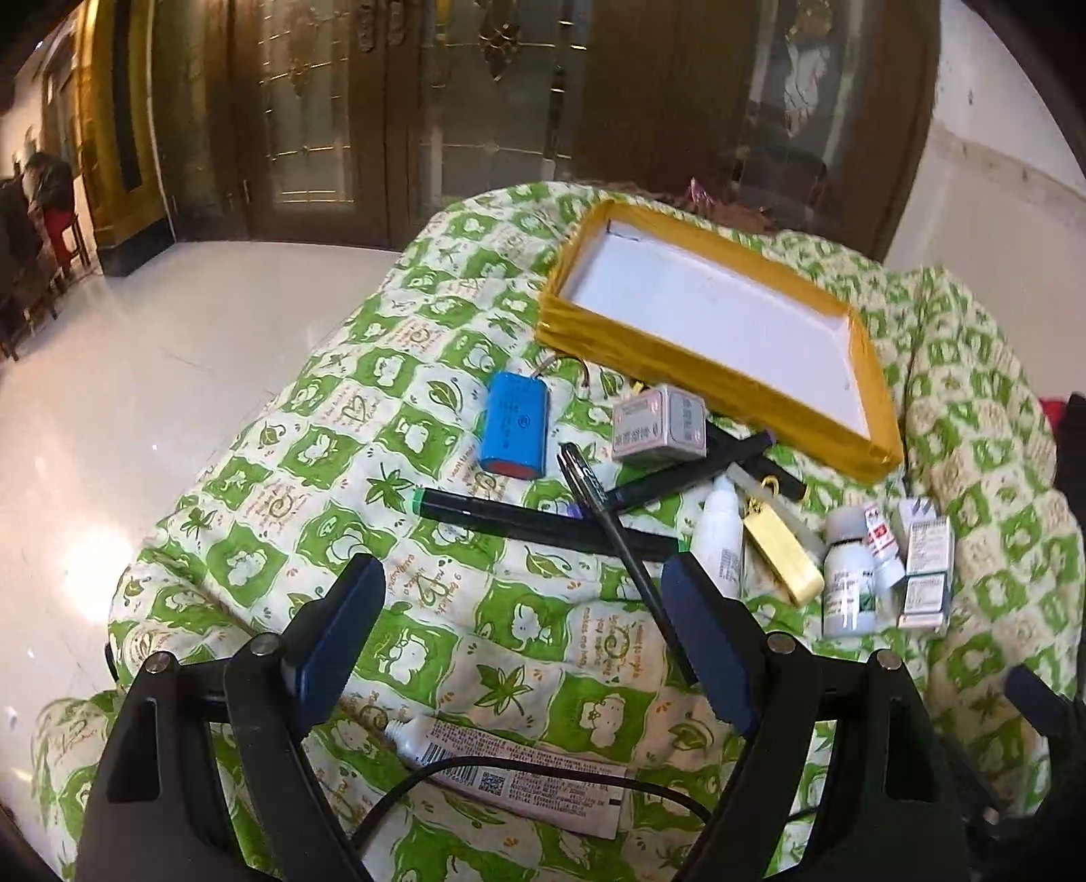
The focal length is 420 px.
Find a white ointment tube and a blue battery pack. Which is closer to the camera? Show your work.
White ointment tube: at (516, 777), depth ~ 13.1 cm
Blue battery pack: at (514, 430), depth ~ 23.8 cm
Compare the depths: 13.1 < 23.8
Closer to the camera: white ointment tube
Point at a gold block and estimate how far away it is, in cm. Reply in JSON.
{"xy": [781, 560], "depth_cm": 18.2}
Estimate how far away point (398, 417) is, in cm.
24.2
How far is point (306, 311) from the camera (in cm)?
116.2
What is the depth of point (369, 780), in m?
0.109
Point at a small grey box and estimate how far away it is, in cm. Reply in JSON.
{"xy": [657, 423], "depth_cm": 21.1}
